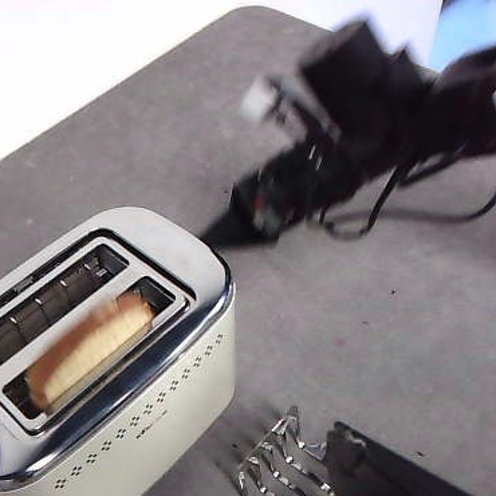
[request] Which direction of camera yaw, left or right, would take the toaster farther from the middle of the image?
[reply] Right
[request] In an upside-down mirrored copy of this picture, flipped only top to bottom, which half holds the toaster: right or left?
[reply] Left
